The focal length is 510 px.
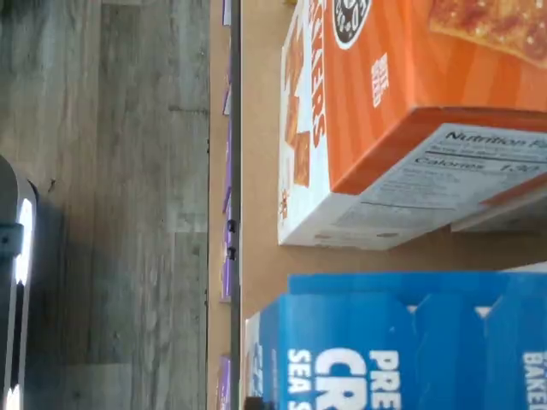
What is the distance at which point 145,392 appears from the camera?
3.165 feet

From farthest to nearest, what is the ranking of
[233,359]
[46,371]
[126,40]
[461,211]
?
[126,40] → [46,371] → [233,359] → [461,211]

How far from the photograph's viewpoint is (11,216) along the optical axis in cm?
67.5

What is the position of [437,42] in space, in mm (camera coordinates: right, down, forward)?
(39, -43, 131)

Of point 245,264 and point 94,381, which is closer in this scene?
point 245,264

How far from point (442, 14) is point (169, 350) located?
3.101 feet

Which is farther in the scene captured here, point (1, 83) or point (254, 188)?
point (1, 83)

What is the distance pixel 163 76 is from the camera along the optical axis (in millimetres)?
1114

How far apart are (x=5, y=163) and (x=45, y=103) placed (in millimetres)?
411

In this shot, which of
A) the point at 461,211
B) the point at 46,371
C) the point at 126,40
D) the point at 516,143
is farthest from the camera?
the point at 126,40

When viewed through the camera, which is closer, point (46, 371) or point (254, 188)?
point (254, 188)

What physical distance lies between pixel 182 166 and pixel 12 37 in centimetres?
44.5

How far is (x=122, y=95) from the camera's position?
1.089 meters

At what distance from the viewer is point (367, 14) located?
16.3 cm

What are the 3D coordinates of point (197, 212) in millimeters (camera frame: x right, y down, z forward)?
(-171, -4, 1059)

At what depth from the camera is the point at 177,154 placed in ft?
3.543

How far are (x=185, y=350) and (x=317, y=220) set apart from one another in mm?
810

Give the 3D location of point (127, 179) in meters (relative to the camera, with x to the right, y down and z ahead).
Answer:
(-0.311, -0.070, 1.050)

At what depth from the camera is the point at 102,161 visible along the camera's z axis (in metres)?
1.050

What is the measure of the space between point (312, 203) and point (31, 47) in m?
1.055

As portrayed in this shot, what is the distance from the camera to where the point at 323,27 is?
0.724 ft

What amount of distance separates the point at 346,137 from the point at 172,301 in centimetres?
88.4

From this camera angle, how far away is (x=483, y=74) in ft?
0.423
